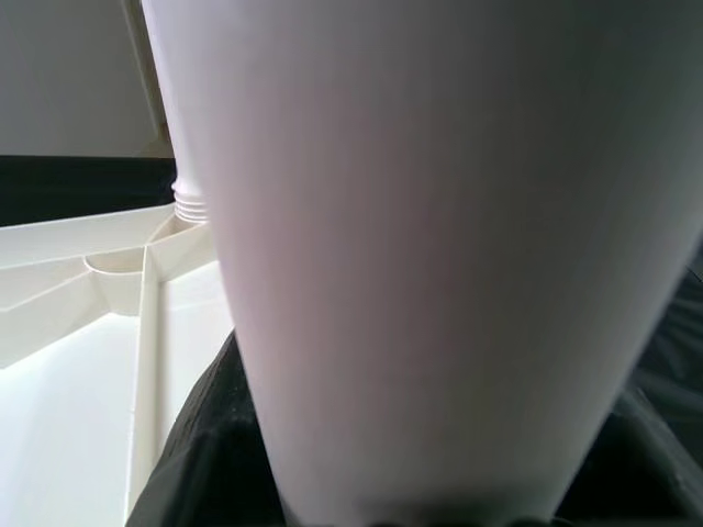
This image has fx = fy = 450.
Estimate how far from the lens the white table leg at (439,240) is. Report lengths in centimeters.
About 4.8 cm
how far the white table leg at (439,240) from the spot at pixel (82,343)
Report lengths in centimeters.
About 31.2 cm
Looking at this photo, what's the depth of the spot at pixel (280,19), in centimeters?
About 4.2 cm
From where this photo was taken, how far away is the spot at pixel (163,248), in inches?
About 12.4 in
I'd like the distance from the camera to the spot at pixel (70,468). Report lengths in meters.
About 0.221 m
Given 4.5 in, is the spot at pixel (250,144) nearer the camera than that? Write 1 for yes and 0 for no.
1
